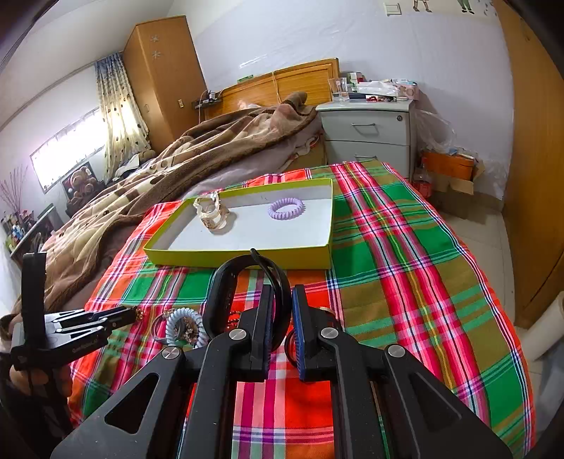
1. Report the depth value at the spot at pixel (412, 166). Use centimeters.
79.1
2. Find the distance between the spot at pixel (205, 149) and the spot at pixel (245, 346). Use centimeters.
116.7
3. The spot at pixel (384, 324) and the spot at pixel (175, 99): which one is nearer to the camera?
spot at pixel (384, 324)
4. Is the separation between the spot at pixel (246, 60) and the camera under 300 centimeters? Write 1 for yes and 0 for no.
1
